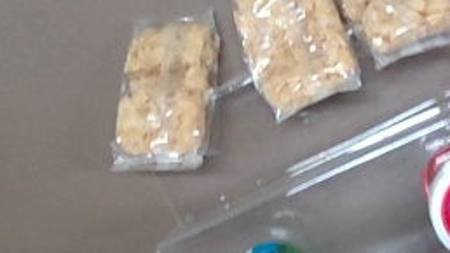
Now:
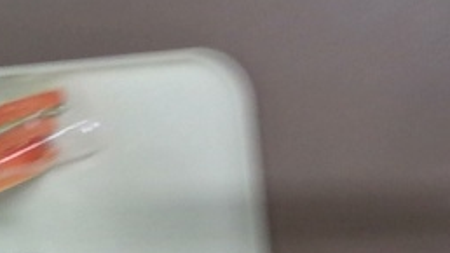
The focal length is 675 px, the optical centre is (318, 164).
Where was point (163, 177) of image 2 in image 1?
out of view
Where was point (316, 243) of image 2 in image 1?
out of view
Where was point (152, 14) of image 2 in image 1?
out of view
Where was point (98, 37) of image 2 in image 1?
out of view
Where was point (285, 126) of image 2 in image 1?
out of view
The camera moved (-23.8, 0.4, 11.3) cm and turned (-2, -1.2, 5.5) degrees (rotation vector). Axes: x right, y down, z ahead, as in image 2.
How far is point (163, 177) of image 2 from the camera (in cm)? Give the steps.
In image 1: out of view, so can't triangulate
Depth: about 42.8 cm
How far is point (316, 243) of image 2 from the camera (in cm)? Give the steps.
In image 1: out of view, so can't triangulate
Depth: about 42.8 cm
